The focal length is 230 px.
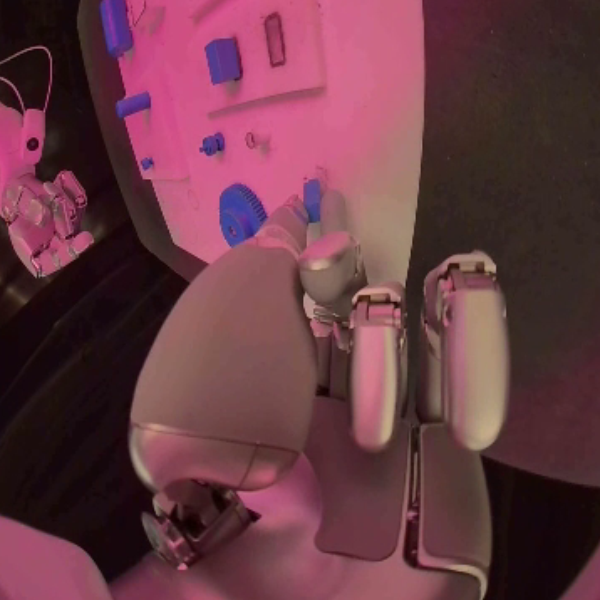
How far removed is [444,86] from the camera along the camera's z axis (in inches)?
2.84

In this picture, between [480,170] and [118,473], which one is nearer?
[480,170]

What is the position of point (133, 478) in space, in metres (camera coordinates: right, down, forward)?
(-0.376, 0.349, 0.388)

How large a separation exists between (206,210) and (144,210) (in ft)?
1.013

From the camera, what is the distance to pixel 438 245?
117 mm

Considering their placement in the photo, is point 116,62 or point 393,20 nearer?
point 393,20

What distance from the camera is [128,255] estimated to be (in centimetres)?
82.5

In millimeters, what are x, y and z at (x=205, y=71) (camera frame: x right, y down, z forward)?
(-74, -141, 130)

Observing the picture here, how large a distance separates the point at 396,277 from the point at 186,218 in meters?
0.279

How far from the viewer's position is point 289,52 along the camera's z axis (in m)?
0.092

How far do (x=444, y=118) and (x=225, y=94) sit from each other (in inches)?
5.52

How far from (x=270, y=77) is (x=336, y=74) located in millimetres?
39

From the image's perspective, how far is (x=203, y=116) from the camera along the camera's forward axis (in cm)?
16.0

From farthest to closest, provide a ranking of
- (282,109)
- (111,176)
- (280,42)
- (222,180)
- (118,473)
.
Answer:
(111,176), (118,473), (222,180), (282,109), (280,42)

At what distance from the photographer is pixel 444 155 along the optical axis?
3.54 inches

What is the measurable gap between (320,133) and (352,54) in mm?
42

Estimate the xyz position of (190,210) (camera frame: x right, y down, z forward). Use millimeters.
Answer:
(-146, -93, 270)

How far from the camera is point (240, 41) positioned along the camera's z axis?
0.098 metres

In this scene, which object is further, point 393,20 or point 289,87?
point 289,87

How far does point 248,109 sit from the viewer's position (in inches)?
5.27

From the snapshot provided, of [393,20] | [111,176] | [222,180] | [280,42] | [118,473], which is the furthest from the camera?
[111,176]

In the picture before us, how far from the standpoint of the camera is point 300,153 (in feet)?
0.439
